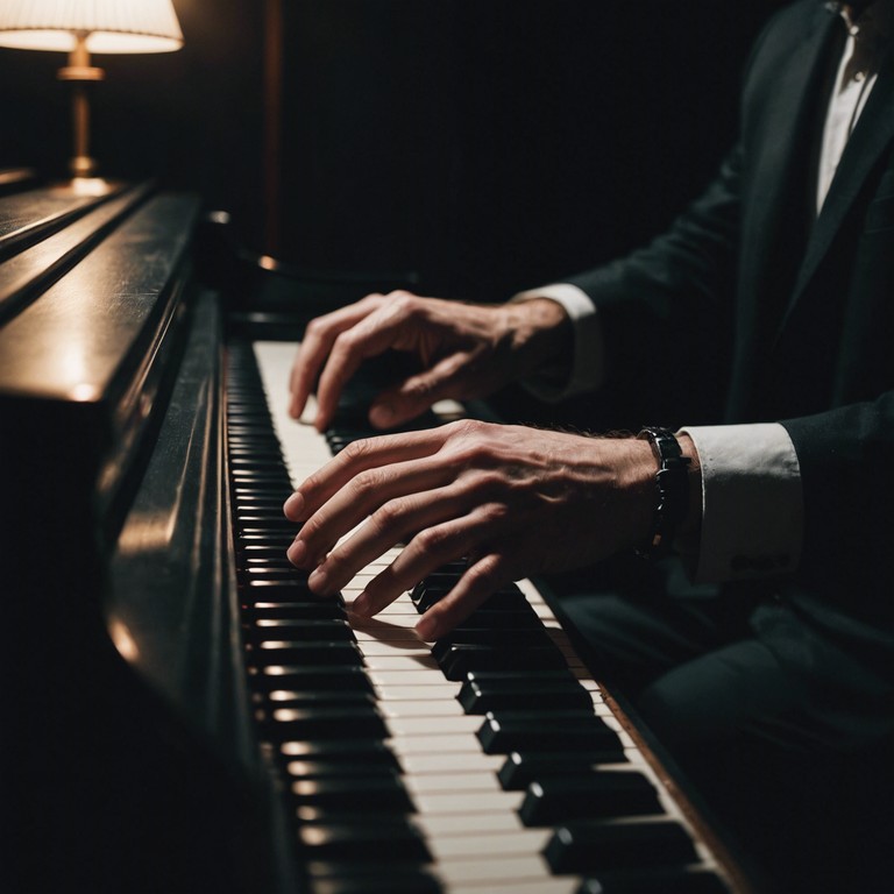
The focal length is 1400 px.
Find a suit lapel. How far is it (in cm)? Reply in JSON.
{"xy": [783, 165], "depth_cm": 97.0}
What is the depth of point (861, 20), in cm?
93.4
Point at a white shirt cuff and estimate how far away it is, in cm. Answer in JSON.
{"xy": [747, 502], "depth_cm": 74.6}
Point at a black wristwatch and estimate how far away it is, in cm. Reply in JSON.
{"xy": [666, 490], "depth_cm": 72.1}
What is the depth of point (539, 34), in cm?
133.6
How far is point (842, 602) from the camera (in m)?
0.865
